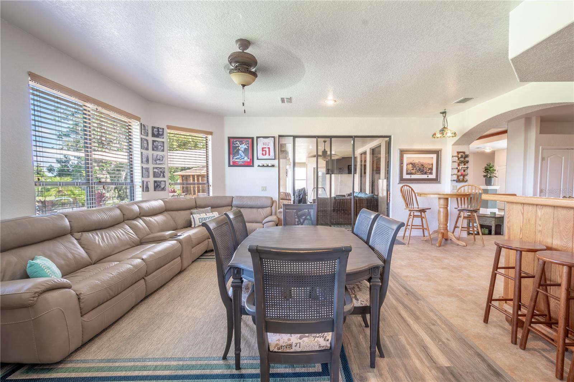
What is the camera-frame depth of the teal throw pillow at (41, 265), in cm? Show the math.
Edge pixels: (26, 271), (60, 271)
True size across the view ≈ 27.6 cm
Size in the image = 60 - 26 = 34 px
Focal length ≈ 220 px
Depth = focal length · true size / size in the image = 220 · 27.6 / 34 = 178.6 cm
